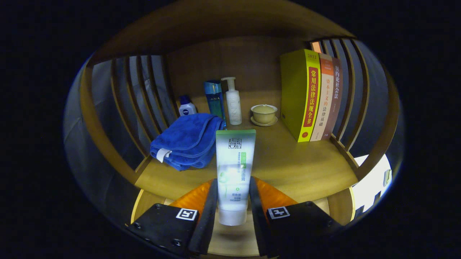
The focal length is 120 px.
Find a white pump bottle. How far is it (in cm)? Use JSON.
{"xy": [232, 97], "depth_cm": 36.0}
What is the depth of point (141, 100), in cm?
24.9
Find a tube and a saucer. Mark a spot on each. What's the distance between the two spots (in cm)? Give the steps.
Tube: pixel (236, 183), depth ~ 11.3 cm
Saucer: pixel (274, 121), depth ~ 37.5 cm
Difference across the image ~ 17.3 cm
Depth difference = 37.5 - 11.3 = 26.2 cm
Total distance = sqrt(difference across the image**2 + depth difference**2) = sqrt(17.3**2 + 26.2**2) = 31.4 cm
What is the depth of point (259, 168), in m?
0.233
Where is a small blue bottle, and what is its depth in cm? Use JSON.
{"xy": [213, 92], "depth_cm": 33.0}
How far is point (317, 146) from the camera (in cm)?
25.8
